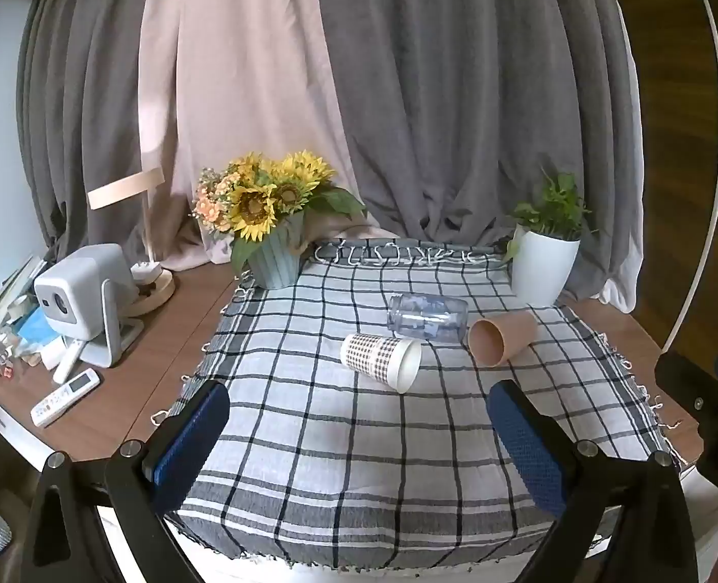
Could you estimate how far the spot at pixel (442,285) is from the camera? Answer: 65 centimetres.
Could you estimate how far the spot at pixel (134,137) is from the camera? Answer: 58 centimetres.
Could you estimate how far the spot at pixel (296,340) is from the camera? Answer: 49 centimetres.
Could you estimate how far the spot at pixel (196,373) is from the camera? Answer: 42 centimetres.
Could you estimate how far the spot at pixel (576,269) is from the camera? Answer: 60 centimetres.
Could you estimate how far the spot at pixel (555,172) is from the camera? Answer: 54 centimetres.
